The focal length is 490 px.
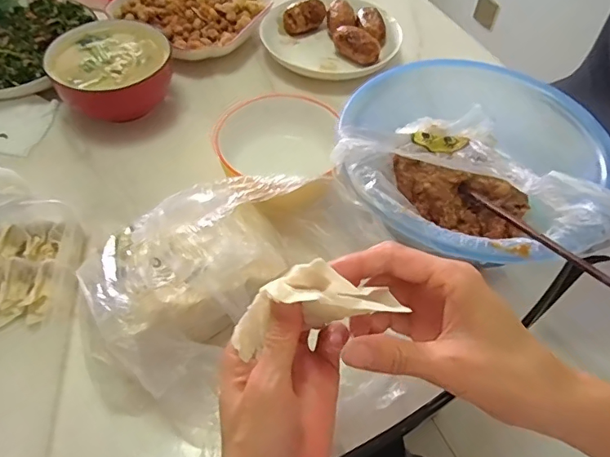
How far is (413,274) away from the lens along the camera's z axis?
27.8 centimetres

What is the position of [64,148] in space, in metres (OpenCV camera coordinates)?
(-0.253, -0.085, 0.521)

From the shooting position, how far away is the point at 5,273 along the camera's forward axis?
1.326 ft

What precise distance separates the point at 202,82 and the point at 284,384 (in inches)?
17.50

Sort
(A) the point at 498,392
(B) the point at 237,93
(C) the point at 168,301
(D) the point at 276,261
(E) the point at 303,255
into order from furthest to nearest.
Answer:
(B) the point at 237,93 → (E) the point at 303,255 → (D) the point at 276,261 → (C) the point at 168,301 → (A) the point at 498,392

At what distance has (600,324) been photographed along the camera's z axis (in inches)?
52.87

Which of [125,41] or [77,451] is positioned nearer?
[77,451]

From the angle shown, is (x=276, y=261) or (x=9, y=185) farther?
(x=9, y=185)

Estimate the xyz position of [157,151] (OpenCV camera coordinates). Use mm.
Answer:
(-161, -84, 539)

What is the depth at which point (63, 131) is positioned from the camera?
0.536 meters

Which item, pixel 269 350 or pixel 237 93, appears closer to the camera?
pixel 269 350

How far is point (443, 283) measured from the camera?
267mm

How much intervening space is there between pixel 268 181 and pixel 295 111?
5.63 inches

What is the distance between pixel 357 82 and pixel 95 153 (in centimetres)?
31.5

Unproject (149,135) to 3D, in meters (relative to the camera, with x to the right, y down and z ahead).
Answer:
(-0.174, -0.104, 0.553)

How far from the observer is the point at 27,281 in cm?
40.5

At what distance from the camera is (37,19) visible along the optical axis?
2.017 ft

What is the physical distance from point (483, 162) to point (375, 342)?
25.0 centimetres

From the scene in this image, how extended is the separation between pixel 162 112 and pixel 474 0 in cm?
138.4

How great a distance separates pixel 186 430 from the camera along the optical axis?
35.5 centimetres

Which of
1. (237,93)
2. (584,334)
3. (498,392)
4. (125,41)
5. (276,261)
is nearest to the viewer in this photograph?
(498,392)

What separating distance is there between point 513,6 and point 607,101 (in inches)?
23.61

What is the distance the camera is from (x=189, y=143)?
0.550 m
